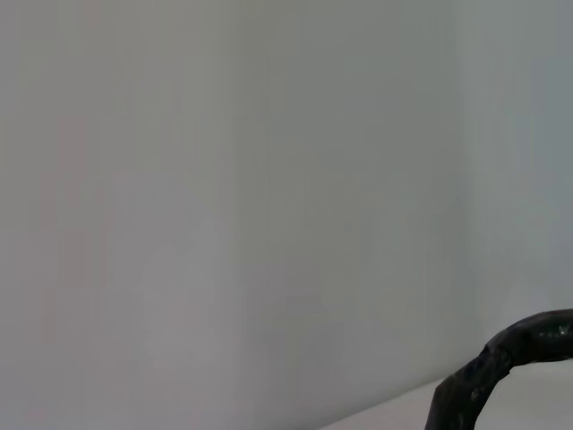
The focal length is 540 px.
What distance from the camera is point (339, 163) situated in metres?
0.486

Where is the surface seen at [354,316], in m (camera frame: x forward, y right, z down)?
(0.508, 0.068, 0.093)

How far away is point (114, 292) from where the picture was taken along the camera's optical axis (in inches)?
15.74

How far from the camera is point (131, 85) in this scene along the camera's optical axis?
39.0cm

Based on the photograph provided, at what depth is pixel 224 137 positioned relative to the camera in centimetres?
42.9

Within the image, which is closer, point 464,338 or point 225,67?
point 225,67

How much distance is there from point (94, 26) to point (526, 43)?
0.451m

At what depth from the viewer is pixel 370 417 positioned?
0.498 meters

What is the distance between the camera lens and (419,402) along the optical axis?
20.26 inches

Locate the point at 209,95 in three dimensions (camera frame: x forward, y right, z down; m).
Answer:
(0.419, -0.054, -0.094)

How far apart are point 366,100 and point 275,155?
0.351 ft

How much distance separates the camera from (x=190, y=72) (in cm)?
41.0

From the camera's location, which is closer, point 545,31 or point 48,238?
point 48,238

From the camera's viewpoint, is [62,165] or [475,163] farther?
[475,163]

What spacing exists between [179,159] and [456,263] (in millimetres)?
315

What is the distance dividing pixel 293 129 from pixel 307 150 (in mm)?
22

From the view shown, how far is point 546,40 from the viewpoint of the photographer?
1.996 ft

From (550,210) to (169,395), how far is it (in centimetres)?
47.3

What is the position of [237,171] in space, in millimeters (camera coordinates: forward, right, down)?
(437, -34, -37)

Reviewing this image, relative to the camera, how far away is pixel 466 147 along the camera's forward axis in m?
0.562

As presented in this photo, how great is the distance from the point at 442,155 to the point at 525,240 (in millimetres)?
160
